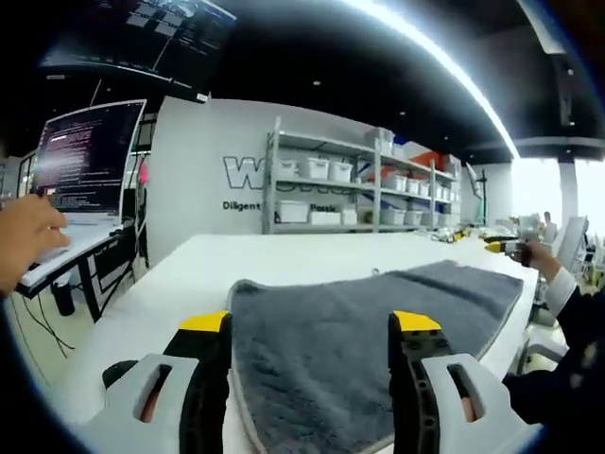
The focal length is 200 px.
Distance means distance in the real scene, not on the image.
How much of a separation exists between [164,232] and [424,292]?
9.315ft

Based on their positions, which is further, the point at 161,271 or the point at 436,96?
the point at 436,96

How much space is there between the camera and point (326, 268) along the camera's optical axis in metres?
0.55

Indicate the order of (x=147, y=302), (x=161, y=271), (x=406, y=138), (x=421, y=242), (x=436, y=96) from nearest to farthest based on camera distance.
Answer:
(x=147, y=302) < (x=161, y=271) < (x=421, y=242) < (x=436, y=96) < (x=406, y=138)

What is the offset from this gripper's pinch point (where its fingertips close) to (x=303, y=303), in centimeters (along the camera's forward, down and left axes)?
(19.8, 7.8, 0.1)

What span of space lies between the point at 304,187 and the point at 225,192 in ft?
3.83

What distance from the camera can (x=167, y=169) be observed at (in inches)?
84.33

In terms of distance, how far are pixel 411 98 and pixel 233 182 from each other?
302.9 centimetres

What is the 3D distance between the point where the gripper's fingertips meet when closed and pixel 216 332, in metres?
0.06

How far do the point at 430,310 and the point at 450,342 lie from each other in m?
0.10

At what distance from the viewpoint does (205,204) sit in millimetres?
2451

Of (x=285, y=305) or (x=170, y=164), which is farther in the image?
(x=170, y=164)

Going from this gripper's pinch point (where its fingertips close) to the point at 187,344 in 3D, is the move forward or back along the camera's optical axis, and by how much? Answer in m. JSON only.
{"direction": "back", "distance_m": 0.058}

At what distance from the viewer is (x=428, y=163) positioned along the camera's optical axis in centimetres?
404.1

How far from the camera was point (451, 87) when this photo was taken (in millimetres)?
1821

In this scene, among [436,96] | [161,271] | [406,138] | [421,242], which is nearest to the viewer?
[161,271]

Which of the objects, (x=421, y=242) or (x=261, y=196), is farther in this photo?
(x=261, y=196)

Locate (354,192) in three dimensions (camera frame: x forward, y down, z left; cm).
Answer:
(328.2, -57.7, -82.0)

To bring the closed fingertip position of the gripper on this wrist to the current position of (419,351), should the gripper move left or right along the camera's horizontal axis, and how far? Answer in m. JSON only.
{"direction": "right", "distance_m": 0.050}

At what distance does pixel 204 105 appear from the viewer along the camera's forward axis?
222.9 cm

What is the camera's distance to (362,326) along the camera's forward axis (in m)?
0.25

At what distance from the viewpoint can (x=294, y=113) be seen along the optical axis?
2816 mm

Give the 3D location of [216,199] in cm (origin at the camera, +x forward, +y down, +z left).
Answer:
(250.7, -37.4, 121.7)

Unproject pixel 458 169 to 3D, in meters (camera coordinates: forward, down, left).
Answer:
(3.906, -1.457, -3.883)

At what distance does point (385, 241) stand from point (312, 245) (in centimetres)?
44.3

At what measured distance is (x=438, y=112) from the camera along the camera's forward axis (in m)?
2.54

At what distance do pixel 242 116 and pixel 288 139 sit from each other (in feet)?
2.87
